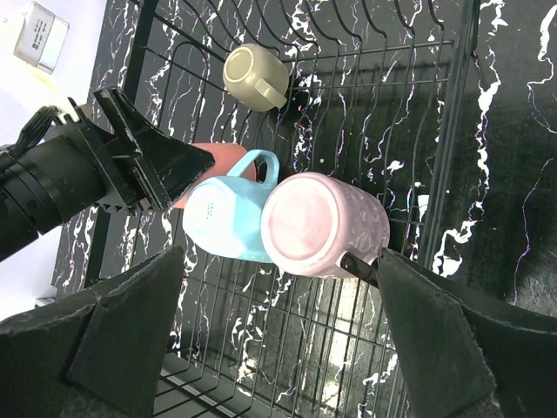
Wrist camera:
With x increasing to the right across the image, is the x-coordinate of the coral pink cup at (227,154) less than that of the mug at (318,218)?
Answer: yes
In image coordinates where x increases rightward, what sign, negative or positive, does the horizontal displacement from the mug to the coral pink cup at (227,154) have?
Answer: negative
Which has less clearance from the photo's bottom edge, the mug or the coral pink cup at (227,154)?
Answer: the mug
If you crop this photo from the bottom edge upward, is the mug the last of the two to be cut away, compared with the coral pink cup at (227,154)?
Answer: no
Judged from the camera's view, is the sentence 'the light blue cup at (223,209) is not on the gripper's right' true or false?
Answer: true
